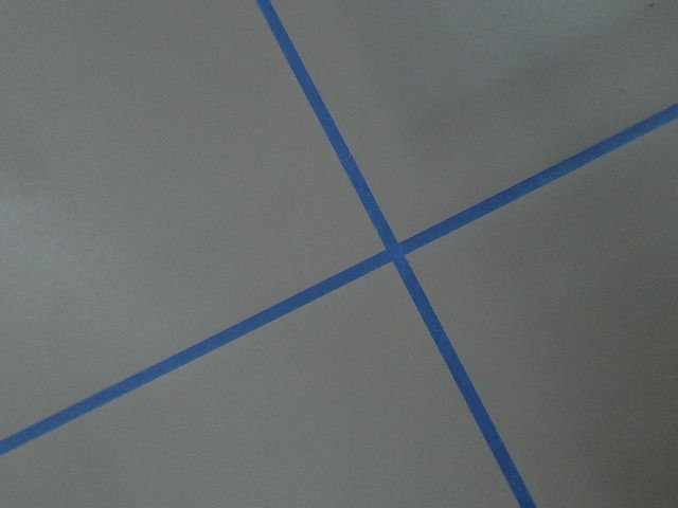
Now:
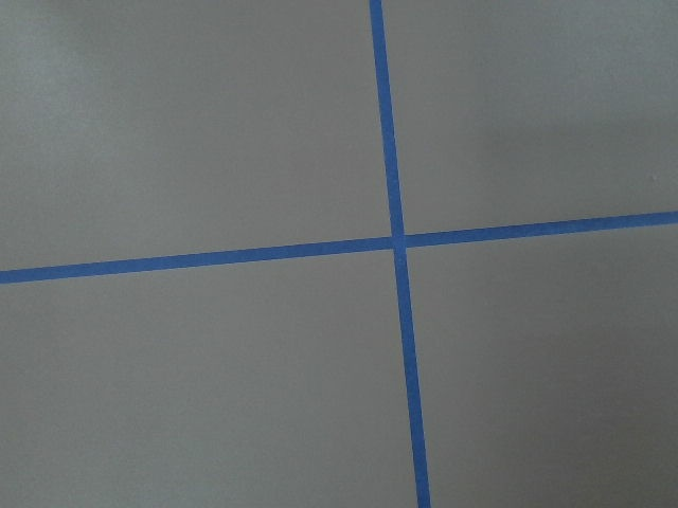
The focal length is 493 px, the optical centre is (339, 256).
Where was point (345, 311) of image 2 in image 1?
[370, 342]
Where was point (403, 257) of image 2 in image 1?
[406, 266]
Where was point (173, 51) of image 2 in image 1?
[109, 156]
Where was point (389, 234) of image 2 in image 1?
[383, 248]
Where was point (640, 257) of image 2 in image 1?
[645, 171]
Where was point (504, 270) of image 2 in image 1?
[513, 238]
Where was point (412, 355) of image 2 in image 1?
[455, 360]
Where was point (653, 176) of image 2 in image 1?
[622, 86]
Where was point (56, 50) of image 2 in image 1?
[1, 199]
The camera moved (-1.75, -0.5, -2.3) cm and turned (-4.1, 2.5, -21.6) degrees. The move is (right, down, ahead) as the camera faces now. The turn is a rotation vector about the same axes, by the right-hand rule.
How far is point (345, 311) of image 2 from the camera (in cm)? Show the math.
In image 1: (370, 342)
Lens distortion: small
Corrected for the turn = (370, 342) rotated by (4.1, -2.5, 21.6) degrees = (322, 308)
Shift in x = 322 - 345 = -23 px
Pixels from centre = 322 - 339 = -17 px
Depth = (focal length * move right - pixels from centre * move ahead) / shift = (493 * (-1.75) - (-17) * (-2.3)) / (-23) = (-862.75 - 39.1) / (-23) = -901.85 / (-23) = 39.2 cm
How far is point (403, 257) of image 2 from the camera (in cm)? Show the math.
In image 1: (406, 266)
Lens distortion: small
Corrected for the turn = (406, 266) rotated by (4.1, -2.5, 21.6) degrees = (383, 251)
Shift in x = 383 - 403 = -20 px
Pixels from centre = 383 - 339 = 44 px
Depth = (focal length * move right - pixels from centre * move ahead) / shift = (493 * (-1.75) - 44 * (-2.3)) / (-20) = (-862.75 - (-101.2)) / (-20) = -761.55 / (-20) = 38.1 cm
